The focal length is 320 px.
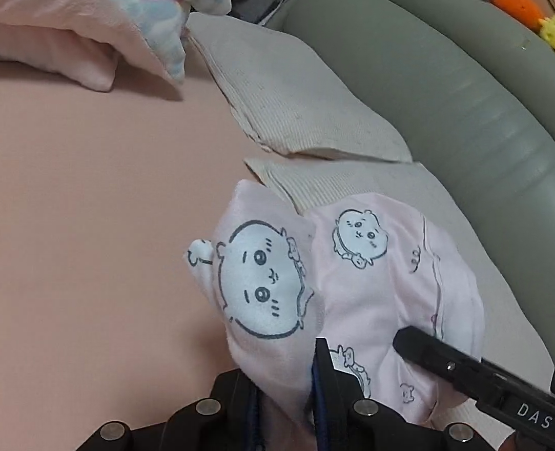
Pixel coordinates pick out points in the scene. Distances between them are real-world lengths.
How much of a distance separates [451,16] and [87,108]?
96.1 centimetres

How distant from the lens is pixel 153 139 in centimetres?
37.7

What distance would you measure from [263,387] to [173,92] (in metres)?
0.508

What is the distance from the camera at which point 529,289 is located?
54.7 cm

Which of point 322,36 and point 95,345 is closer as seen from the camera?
point 95,345

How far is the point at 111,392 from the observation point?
178 millimetres

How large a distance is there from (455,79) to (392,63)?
0.608 ft

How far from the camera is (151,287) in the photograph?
252 mm

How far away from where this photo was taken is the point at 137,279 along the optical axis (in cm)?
25.0

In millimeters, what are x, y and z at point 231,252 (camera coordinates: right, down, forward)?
(-14, 8, 91)

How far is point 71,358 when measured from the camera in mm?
176

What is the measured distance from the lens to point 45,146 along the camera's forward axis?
0.273 m

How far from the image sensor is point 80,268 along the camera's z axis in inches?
8.84

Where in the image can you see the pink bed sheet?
(8, 221)

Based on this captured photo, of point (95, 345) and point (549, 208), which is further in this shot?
point (549, 208)

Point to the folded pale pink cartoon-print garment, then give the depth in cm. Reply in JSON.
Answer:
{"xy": [269, 288], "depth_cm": 9.1}

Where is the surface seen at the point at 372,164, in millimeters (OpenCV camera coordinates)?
(178, -117, 569)

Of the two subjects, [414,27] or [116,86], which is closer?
[116,86]

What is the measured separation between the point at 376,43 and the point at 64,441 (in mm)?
1057
